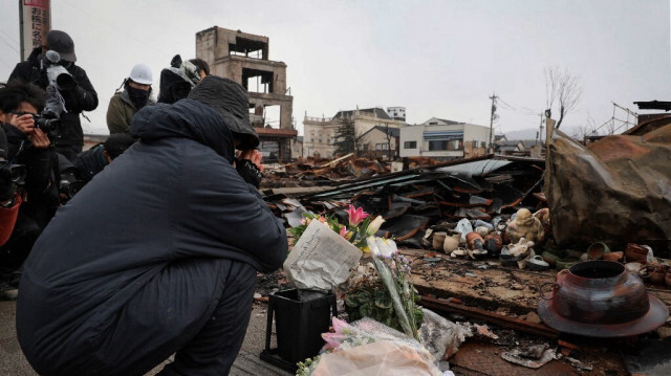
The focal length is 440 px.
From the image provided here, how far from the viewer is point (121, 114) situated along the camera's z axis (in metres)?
4.40

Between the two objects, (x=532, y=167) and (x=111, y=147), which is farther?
(x=532, y=167)

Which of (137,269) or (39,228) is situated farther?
(39,228)

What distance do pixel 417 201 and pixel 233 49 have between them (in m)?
38.8

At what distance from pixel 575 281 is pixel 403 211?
366 centimetres

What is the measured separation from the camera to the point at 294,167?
1672 cm

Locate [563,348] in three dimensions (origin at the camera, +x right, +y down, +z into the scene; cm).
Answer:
(150, 105, 290)

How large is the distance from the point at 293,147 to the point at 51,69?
50.0 m

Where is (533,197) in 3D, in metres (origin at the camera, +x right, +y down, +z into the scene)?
(3.27, 0.16, 7.33)

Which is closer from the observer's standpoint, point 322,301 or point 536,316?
point 322,301

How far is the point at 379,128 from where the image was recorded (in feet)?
201

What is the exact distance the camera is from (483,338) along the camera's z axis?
3.07m

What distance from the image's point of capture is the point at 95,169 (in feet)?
12.8

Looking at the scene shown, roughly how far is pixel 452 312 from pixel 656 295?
5.36 feet

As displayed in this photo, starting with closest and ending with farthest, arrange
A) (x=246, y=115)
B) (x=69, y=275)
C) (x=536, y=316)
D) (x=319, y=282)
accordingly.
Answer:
(x=69, y=275)
(x=246, y=115)
(x=319, y=282)
(x=536, y=316)

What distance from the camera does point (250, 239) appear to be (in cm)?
185

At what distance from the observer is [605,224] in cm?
440

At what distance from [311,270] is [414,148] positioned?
51.9 meters

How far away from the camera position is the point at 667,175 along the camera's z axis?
4.50 m

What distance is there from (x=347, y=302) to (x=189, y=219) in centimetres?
133

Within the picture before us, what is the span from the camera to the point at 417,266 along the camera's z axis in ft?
15.6

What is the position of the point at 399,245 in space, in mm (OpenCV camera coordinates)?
(874, 781, 5996)

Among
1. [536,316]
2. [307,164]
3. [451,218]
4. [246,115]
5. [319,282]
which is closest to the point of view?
[246,115]
